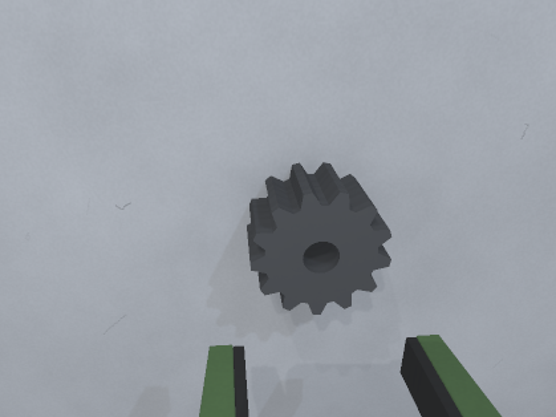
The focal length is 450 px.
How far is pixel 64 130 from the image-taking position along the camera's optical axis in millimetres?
109

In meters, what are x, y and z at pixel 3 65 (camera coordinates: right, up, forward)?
(-0.063, 0.033, 0.102)

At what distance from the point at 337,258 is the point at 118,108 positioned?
6.4 centimetres

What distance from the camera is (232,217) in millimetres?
124

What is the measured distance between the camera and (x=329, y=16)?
10.6cm

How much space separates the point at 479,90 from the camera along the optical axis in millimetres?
117

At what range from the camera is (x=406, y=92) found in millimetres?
115

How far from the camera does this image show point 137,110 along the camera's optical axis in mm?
109

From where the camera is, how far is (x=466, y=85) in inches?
4.57

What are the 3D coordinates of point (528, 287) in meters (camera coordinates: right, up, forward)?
(0.076, -0.024, 0.145)

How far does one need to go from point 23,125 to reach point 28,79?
0.45 inches

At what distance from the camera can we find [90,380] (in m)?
0.144

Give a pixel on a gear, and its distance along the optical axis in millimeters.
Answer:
(309, 226), 105 millimeters
